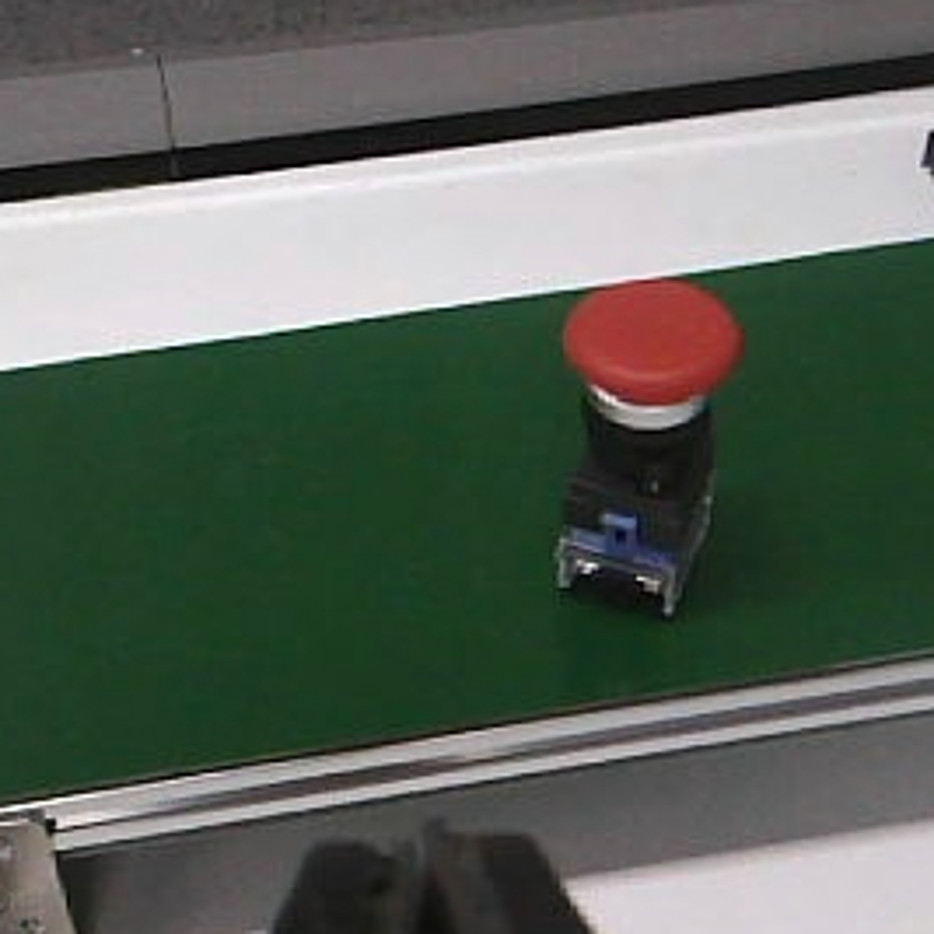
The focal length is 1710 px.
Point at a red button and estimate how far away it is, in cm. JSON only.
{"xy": [655, 341], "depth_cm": 36.2}
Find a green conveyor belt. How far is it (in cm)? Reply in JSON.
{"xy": [124, 568], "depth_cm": 43.0}
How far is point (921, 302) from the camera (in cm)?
48.5
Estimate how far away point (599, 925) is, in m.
0.437
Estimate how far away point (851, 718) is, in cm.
41.2
